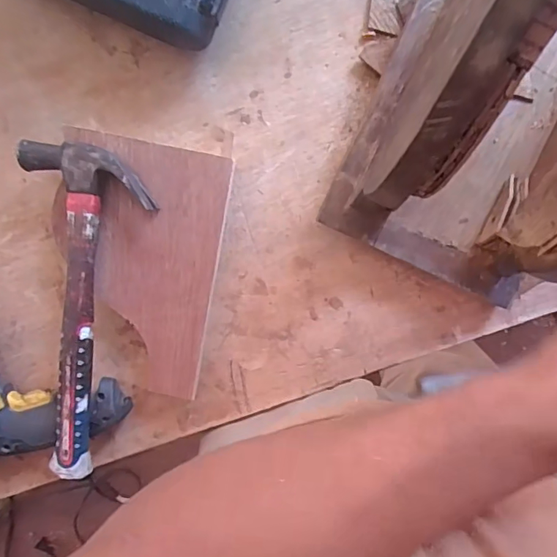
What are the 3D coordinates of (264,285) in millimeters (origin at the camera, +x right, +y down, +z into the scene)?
(-14, 7, 510)

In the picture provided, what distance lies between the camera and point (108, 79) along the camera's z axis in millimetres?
490

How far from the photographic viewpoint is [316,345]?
0.51m

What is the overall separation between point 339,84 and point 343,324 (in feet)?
0.80

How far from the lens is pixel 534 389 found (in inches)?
6.94

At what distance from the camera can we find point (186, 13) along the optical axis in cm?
42.1

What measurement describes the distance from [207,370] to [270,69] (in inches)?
12.52

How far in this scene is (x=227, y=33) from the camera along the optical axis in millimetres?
482

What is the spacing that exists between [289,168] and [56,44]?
0.26 meters

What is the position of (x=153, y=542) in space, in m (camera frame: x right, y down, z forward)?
(-0.047, 0.101, 0.185)

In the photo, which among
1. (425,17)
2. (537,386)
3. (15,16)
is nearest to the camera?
(537,386)

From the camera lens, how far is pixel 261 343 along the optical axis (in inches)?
20.29

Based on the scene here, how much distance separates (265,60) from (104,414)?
39.5cm

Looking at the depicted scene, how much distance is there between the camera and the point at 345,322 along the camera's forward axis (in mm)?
509

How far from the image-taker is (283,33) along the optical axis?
0.48m

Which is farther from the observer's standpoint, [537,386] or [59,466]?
[59,466]

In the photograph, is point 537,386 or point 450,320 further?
point 450,320

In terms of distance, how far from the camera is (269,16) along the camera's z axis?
47.7cm

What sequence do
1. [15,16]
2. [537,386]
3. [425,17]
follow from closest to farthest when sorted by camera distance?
[537,386], [425,17], [15,16]

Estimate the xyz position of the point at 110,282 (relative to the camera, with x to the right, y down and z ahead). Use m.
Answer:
(-0.167, 0.004, 0.481)

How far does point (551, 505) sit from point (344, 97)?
38.4 cm

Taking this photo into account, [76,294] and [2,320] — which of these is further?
[2,320]
